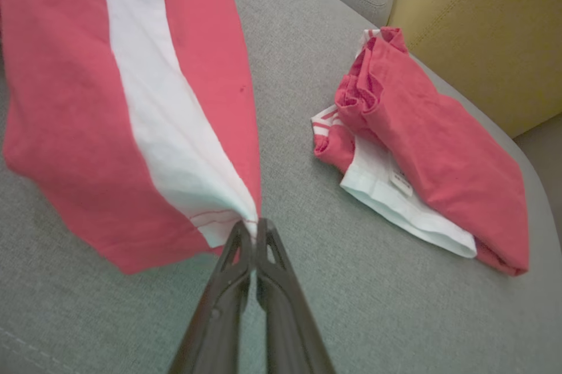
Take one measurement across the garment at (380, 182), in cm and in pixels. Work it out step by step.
Physical size ≈ 16.2 cm
Edges: (312, 125), (469, 257)
Apparent size = √((469 - 312)² + (257 - 125)²) = 205 px
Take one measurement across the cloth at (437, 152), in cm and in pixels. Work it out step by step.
Physical size ≈ 22.2 cm
Edges: (356, 58), (528, 256)
Apparent size = √((528 - 356)² + (256 - 58)²) = 262 px
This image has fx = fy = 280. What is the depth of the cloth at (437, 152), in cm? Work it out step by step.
Distance = focal length × physical size / apparent size = 280 × 22.2 / 262 = 23.7 cm
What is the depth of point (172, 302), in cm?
14.9
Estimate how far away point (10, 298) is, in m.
0.132
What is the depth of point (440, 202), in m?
0.214
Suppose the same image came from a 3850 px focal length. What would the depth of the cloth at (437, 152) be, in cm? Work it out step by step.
Distance = focal length × physical size / apparent size = 3850 × 22.2 / 262 = 326.2 cm
